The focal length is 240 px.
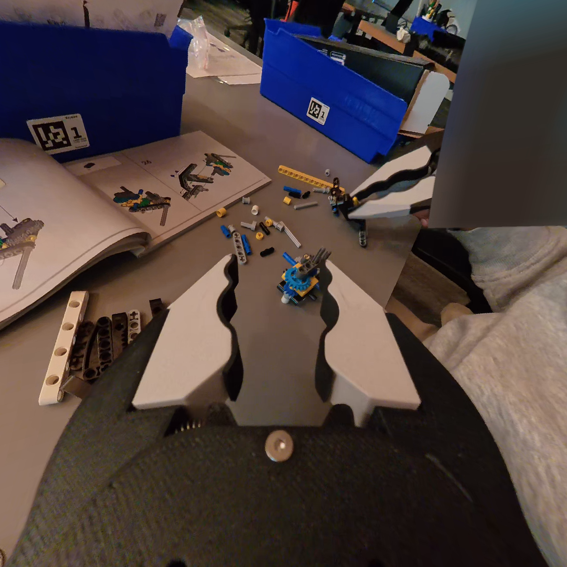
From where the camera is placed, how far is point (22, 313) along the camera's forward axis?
0.476 feet

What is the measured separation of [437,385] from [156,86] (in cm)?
33.5

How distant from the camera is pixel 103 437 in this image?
0.06 m

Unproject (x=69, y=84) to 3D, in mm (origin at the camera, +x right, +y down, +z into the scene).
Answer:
(-169, -157, 188)

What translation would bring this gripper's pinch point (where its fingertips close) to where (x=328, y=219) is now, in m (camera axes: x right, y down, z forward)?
(0.059, -0.069, 0.157)

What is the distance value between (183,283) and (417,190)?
246 mm

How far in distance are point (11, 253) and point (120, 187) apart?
10.7cm

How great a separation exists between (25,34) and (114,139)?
0.09 metres

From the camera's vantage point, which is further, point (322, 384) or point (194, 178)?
point (194, 178)

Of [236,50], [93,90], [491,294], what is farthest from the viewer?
[236,50]

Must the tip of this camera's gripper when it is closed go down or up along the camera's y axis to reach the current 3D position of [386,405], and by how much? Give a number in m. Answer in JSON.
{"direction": "down", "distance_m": 0.046}

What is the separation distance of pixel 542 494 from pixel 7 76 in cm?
40.4

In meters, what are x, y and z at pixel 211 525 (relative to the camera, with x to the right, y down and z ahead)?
(-0.012, 0.041, 0.040)

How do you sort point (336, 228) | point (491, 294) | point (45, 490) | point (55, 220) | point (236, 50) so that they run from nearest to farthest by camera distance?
point (45, 490) → point (55, 220) → point (336, 228) → point (491, 294) → point (236, 50)

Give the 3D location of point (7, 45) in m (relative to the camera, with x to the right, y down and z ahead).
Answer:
(-0.175, -0.151, 0.151)

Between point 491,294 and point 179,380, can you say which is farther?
point 491,294

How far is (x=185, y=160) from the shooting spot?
282 millimetres

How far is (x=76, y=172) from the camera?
0.722 ft

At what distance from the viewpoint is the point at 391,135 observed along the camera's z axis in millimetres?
395

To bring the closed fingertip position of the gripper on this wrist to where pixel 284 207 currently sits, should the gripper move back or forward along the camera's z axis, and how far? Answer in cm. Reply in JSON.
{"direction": "forward", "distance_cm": 14.3}

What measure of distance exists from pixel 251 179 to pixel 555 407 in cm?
33.0

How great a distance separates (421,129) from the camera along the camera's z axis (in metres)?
0.42

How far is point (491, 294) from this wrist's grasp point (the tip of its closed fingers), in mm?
351

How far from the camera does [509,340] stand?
190 millimetres

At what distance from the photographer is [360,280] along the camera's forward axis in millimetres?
263

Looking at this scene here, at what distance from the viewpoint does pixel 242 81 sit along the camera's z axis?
1.584 ft

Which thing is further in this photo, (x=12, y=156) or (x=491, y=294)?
(x=491, y=294)
